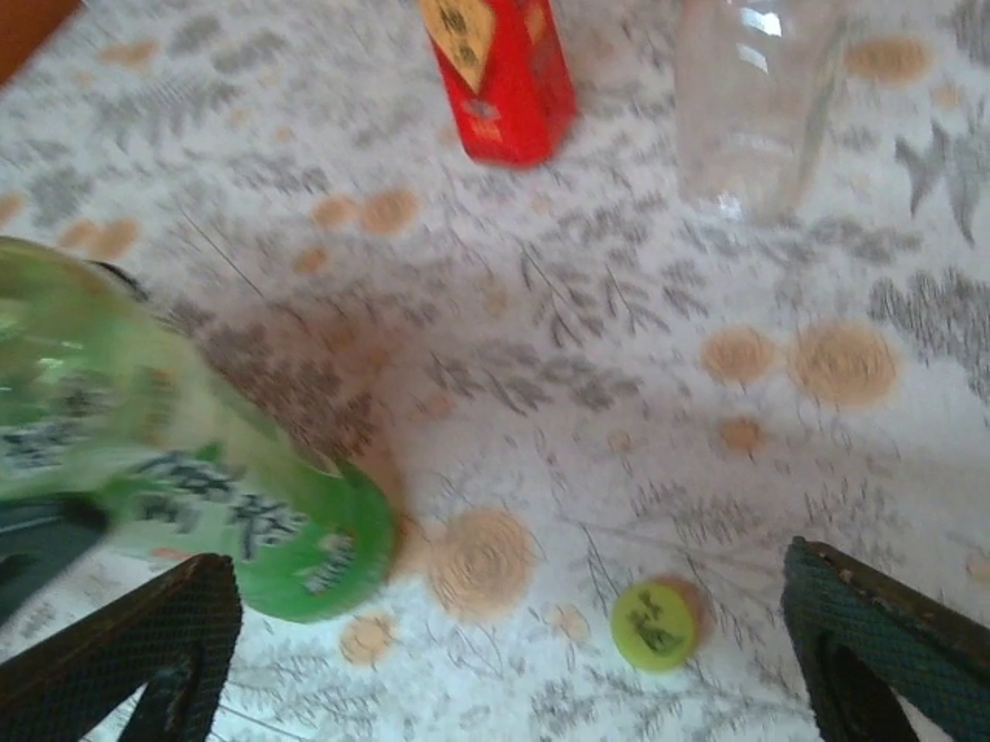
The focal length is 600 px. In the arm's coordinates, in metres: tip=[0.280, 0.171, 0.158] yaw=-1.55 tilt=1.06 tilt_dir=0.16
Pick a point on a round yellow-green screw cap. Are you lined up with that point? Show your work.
Round yellow-green screw cap: pixel (655, 625)
Spot straight below the gripper: (608, 680)
Offset right in the image ~ 0.019 m
Offset up in the image ~ 0.016 m
Image right, in the arm's axes = (cos(yaw), sin(yaw)) = (cos(-1.55), sin(-1.55)) = (0.021, -1.000)
Image up, in the arm's axes = (-sin(yaw), cos(yaw)) = (1.000, 0.021)
Move = offset right * image right + offset up * image up = 0.019 * (0.021, -1.000) + 0.016 * (1.000, 0.021) = (0.016, -0.019) m
Target = tip + move = (0.280, 0.171) + (0.016, -0.019) = (0.296, 0.152) m
Length of the move = sqrt(0.016**2 + (-0.019)**2) = 0.025 m
Lined up (within 0.02 m)? 0.025 >= 0.02, so no
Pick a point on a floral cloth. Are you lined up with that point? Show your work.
Floral cloth: pixel (486, 333)
Spot straight below the gripper: (608, 680)
Offset right in the image ~ -0.043 m
Offset up in the image ~ 0.159 m
Image right, in the arm's axes = (cos(yaw), sin(yaw)) = (cos(-1.55), sin(-1.55)) = (0.021, -1.000)
Image up, in the arm's axes = (-sin(yaw), cos(yaw)) = (1.000, 0.021)
Move = offset right * image right + offset up * image up = -0.043 * (0.021, -1.000) + 0.159 * (1.000, 0.021) = (0.158, 0.046) m
Target = tip + move = (0.280, 0.171) + (0.158, 0.046) = (0.438, 0.217) m
Length of the move = sqrt(0.158**2 + 0.046**2) = 0.165 m
Lined up (within 0.02 m)? 0.165 >= 0.02, so no
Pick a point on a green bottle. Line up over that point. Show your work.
Green bottle: pixel (115, 413)
Spot straight below the gripper: (608, 680)
Offset right in the image ~ -0.084 m
Offset up in the image ~ 0.039 m
Image right, in the arm's axes = (cos(yaw), sin(yaw)) = (cos(-1.55), sin(-1.55)) = (0.021, -1.000)
Image up, in the arm's axes = (-sin(yaw), cos(yaw)) = (1.000, 0.021)
Move = offset right * image right + offset up * image up = -0.084 * (0.021, -1.000) + 0.039 * (1.000, 0.021) = (0.037, 0.085) m
Target = tip + move = (0.280, 0.171) + (0.037, 0.085) = (0.317, 0.256) m
Length of the move = sqrt(0.037**2 + 0.085**2) = 0.093 m
Already lined up (within 0.02 m)? 0.093 >= 0.02, so no
